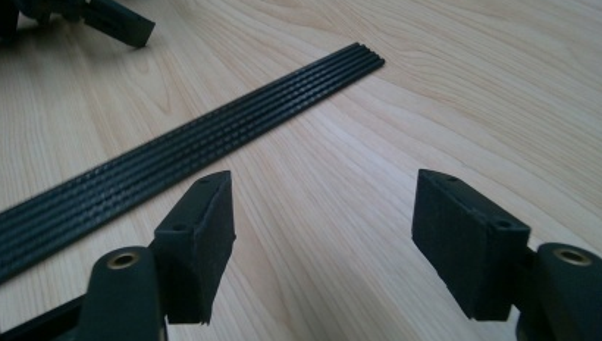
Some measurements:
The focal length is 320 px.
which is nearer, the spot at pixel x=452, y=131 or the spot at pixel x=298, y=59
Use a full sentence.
Measured from the camera, the closer of the spot at pixel x=452, y=131 and the spot at pixel x=298, y=59 is the spot at pixel x=452, y=131.
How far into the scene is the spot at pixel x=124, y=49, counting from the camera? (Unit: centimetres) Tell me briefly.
The spot at pixel x=124, y=49 sits 24.0 centimetres from the camera.
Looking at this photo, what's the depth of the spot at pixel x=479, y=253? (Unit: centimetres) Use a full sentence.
In this image, the depth of the spot at pixel x=479, y=253 is roughly 6.9 centimetres.
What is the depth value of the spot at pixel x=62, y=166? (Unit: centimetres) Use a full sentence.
Relative to the camera, the spot at pixel x=62, y=166 sits at a depth of 17.7 centimetres.
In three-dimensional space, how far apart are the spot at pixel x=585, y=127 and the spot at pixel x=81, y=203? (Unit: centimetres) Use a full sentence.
The Euclidean distance from the spot at pixel x=585, y=127 to the spot at pixel x=81, y=203 measures 26.2 centimetres.
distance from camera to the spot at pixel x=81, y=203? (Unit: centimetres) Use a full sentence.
Along the camera's viewing axis, the spot at pixel x=81, y=203 is 15.9 centimetres out.
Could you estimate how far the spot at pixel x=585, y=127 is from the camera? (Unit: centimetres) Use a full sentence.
The spot at pixel x=585, y=127 has a depth from the camera of 16.7 centimetres.
